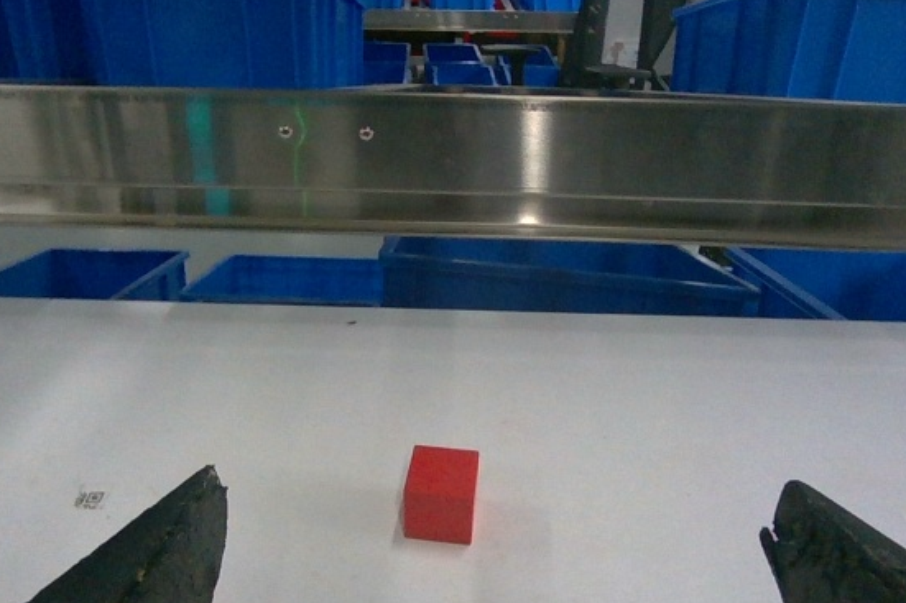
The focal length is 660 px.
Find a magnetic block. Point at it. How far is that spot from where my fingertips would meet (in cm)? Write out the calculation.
Where the fingertips would meet: at (497, 498), depth ≈ 10.1 cm
Magnetic block: at (441, 493), depth ≈ 32.4 cm
Ahead = object depth - fingertip depth = 32.4 - 10.1 = 22.3 cm
Right of the fingertips ≈ -0.8 cm
Down from the fingertips ≈ 4.8 cm
Total distance = √(ahead² + right² + down²) = √(22.3² + (-0.8)² + 4.8²) = 22.8 cm
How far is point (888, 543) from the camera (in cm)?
8.4
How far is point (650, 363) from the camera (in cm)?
49.8
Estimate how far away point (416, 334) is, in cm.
52.3
